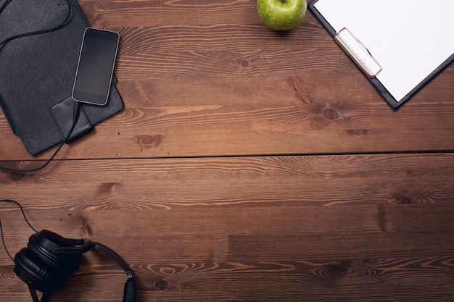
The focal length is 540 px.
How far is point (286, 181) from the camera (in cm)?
89.6
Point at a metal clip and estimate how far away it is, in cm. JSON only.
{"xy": [357, 52], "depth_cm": 88.1}
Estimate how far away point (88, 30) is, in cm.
89.3
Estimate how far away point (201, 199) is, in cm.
89.9
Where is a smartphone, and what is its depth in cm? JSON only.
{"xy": [96, 66], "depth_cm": 89.1}
